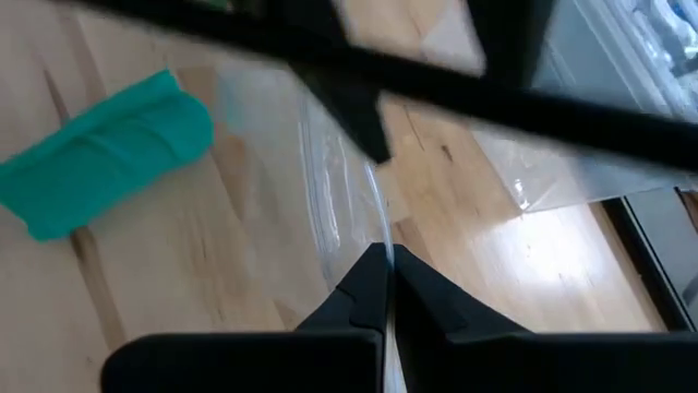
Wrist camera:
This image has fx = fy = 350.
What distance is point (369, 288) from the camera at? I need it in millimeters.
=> 75 mm
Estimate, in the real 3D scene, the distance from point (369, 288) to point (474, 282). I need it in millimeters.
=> 254 mm
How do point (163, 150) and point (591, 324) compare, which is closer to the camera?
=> point (163, 150)
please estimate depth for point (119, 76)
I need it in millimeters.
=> 222 mm
